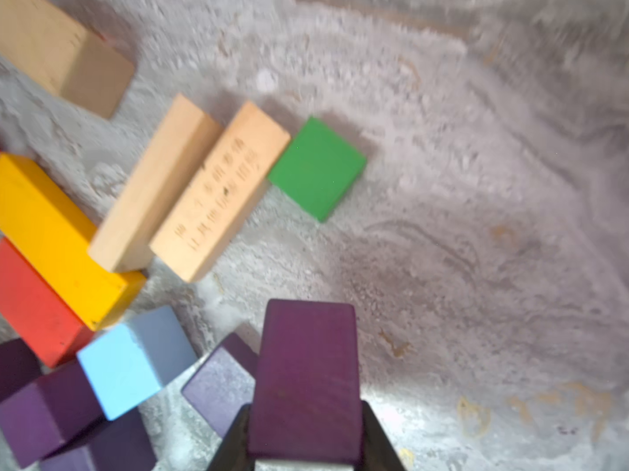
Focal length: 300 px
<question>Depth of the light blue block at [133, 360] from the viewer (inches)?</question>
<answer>Approx. 4.7 inches</answer>
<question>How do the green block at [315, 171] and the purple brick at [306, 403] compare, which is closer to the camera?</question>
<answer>The purple brick</answer>
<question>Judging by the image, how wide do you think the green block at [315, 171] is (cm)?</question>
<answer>Approx. 2.9 centimetres</answer>
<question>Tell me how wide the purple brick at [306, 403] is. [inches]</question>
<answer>Approx. 1.1 inches</answer>
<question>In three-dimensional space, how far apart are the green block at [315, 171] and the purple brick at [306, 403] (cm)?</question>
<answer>Approx. 7.9 centimetres</answer>
